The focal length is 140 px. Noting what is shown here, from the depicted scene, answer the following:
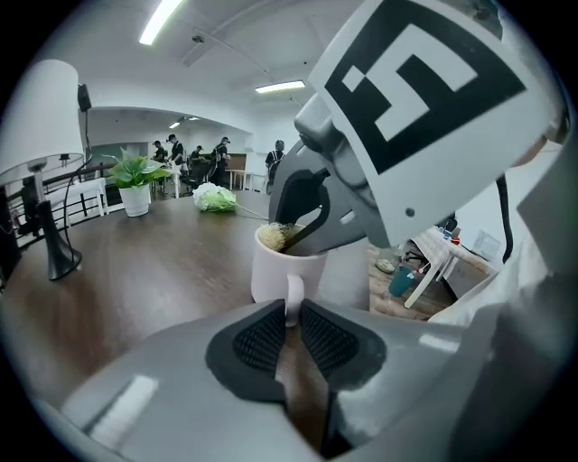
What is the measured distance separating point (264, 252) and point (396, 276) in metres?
1.616

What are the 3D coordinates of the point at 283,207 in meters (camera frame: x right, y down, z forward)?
(-0.008, -0.026, 0.142)

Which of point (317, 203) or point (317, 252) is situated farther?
point (317, 203)

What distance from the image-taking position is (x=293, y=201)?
0.469ft

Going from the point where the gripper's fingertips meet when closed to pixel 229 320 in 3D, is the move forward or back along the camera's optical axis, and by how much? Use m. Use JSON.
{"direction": "back", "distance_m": 0.061}

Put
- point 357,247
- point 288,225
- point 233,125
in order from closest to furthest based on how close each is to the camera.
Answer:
1. point 288,225
2. point 357,247
3. point 233,125

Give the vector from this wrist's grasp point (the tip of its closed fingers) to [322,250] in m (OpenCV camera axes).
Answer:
(0.022, -0.037, 0.014)

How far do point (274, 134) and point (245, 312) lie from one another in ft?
15.898

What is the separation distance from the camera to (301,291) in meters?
0.096

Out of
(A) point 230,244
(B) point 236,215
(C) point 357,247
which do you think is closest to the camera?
(A) point 230,244

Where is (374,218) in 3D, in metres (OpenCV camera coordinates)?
(0.060, -0.010, 0.089)

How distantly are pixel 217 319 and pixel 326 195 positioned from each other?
11.2cm

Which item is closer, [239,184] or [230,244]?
[230,244]

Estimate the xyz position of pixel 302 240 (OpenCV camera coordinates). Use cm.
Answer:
(1.2, 0.8, 13.3)

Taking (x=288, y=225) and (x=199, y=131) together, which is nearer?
(x=288, y=225)

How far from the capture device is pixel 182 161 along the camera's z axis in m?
2.690

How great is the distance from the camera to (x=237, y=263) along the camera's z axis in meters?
0.227

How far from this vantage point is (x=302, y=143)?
0.376 ft

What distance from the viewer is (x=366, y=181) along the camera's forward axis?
0.247 feet

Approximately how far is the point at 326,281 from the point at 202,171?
12.620ft

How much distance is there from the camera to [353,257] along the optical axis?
1.009ft

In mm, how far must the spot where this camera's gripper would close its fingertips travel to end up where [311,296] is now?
27

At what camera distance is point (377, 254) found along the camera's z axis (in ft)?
6.621

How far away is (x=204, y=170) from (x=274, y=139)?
7.542 ft

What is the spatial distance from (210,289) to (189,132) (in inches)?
210.35

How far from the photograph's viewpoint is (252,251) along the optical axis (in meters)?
0.267

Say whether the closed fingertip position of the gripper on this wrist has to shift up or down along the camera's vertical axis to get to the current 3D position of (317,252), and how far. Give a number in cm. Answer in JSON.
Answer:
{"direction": "up", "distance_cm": 3.5}
